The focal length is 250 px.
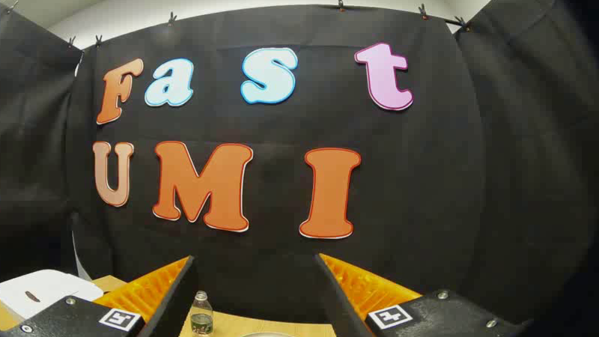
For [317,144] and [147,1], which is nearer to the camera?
[317,144]

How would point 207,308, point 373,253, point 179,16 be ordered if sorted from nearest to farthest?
point 207,308, point 373,253, point 179,16

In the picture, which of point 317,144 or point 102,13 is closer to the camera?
point 317,144

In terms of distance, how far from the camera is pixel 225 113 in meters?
0.72

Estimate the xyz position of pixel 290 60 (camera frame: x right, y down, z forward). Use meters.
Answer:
(-0.016, -0.402, 0.717)

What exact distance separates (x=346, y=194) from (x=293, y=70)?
0.47m

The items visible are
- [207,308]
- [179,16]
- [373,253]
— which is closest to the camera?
[207,308]

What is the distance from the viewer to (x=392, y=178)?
0.69 meters

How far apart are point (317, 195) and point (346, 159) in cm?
14.2

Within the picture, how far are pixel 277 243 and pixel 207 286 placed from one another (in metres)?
0.32

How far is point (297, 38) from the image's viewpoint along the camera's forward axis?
0.72 metres

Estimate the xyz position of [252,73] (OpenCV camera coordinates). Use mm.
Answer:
(-145, -352, 719)

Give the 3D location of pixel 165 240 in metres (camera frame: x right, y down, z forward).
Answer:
(-0.453, 0.297, 0.712)

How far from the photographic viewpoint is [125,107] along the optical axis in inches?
29.07

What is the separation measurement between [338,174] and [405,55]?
1.771 feet

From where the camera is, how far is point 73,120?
728mm

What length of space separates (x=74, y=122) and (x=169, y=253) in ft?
2.73

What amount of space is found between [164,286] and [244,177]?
621 millimetres

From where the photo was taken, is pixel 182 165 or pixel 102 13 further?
pixel 102 13

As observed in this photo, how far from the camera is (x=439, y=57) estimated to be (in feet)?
2.29

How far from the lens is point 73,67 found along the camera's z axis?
705 mm

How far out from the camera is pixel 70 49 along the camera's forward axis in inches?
25.57

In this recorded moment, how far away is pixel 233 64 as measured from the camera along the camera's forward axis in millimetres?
725
